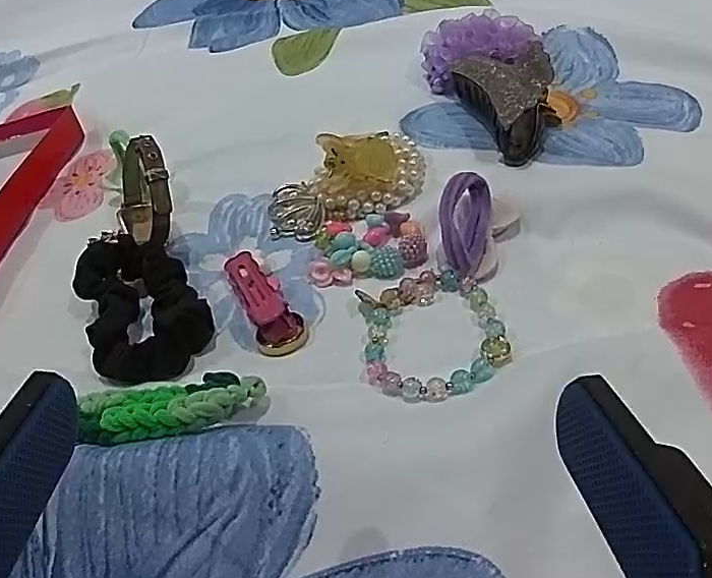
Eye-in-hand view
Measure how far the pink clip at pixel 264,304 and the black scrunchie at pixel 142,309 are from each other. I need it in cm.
6.2
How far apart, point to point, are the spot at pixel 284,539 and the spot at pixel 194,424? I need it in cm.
5.3
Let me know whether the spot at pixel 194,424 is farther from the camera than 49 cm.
No.
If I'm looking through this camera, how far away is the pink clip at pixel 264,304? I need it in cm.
27.1
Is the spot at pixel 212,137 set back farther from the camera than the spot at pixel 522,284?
Yes.
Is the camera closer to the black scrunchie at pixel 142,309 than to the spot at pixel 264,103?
Yes.
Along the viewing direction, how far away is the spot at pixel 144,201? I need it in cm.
30.8
